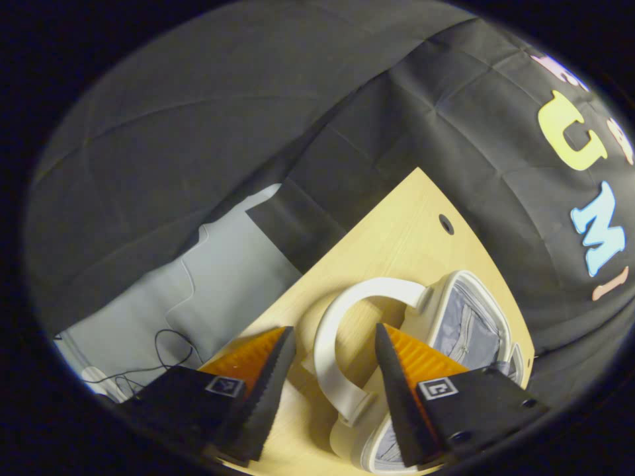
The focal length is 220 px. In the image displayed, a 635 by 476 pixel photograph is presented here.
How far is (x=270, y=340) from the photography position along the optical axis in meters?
0.118

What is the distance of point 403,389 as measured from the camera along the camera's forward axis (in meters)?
0.063

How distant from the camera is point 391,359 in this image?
3.55 inches

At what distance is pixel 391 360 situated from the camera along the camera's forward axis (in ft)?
0.290

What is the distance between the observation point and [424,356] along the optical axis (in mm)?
86

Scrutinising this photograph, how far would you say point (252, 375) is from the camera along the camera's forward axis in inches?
3.09

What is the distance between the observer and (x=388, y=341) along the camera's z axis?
0.107m

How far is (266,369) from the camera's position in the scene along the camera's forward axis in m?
0.085

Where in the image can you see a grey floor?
[225, 264]
